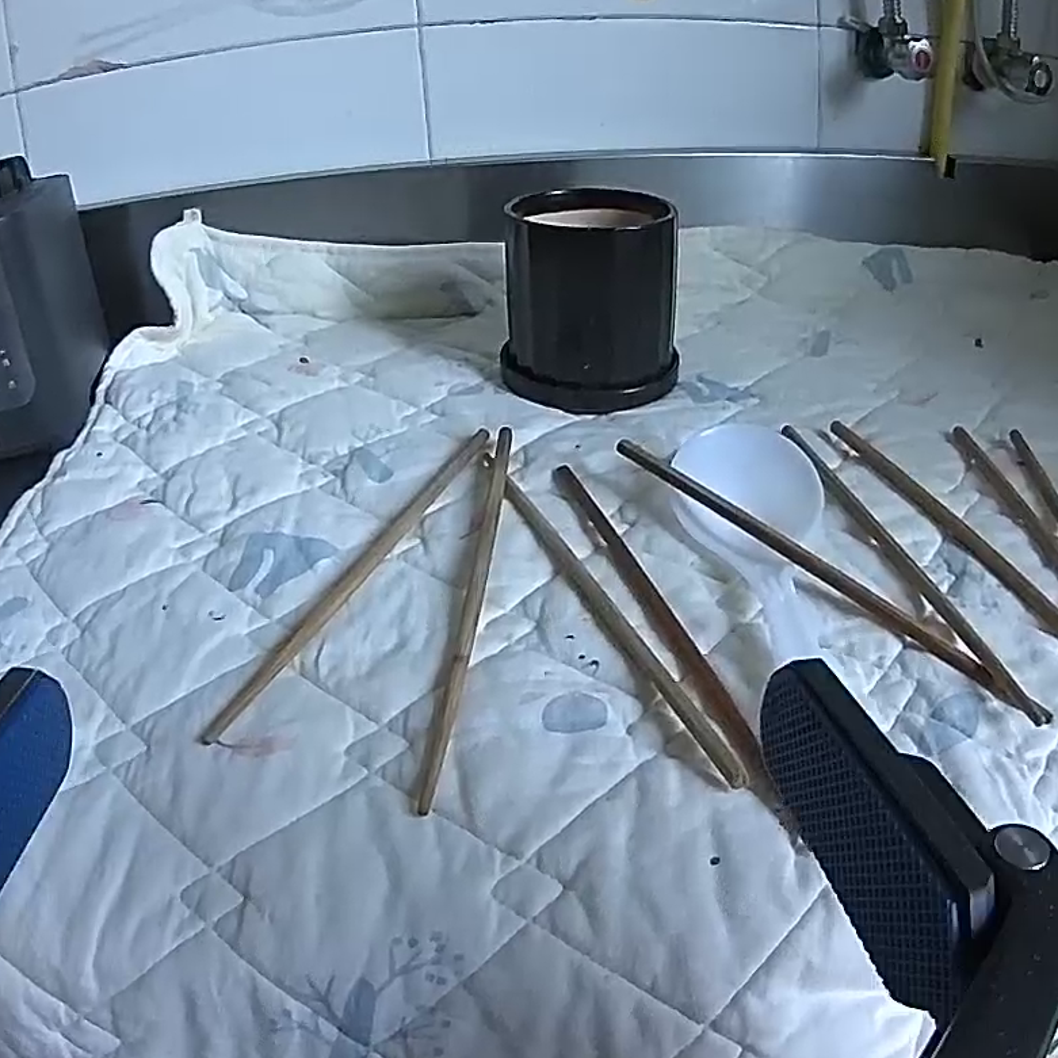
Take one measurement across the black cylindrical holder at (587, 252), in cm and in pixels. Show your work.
Actual size ≈ 10.0 cm
Edges: (507, 301), (675, 301)
Size in the image = 675 - 507 = 168 px
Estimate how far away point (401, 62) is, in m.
0.599
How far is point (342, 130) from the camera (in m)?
0.623
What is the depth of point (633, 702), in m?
0.282
